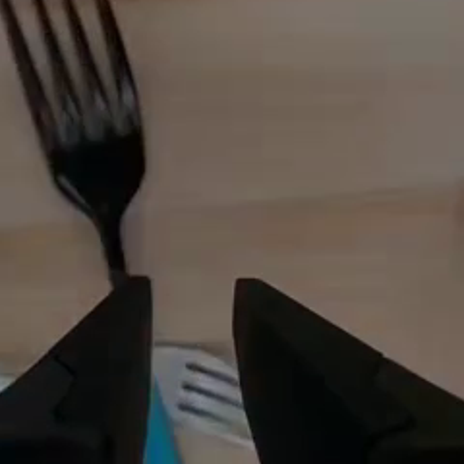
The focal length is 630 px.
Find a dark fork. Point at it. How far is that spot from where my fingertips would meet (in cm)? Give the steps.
Where the fingertips would meet: at (201, 310), depth: about 11.0 cm
Dark fork: at (86, 107), depth: about 13.7 cm
Forward = object depth - fingertip depth = 13.7 - 11.0 = 2.7 cm
Right of the fingertips: about -2.3 cm
Down from the fingertips: about -4.0 cm
Distance = sqrt(forward^2 + right^2 + down^2) = sqrt(2.7^2 + (-2.3)^2 + (-4.0)^2) = 5.3 cm
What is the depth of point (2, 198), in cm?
14.5
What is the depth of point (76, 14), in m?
0.131
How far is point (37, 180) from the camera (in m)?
0.144
